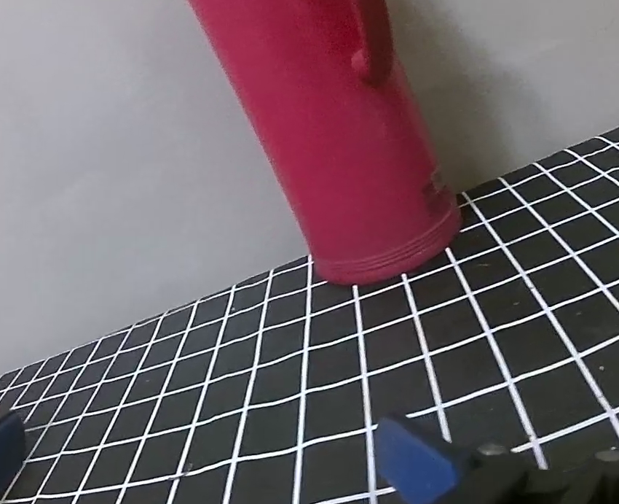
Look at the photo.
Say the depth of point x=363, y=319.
About 367 millimetres.
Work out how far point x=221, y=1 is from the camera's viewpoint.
About 345 millimetres.
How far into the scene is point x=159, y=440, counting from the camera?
About 329 millimetres.
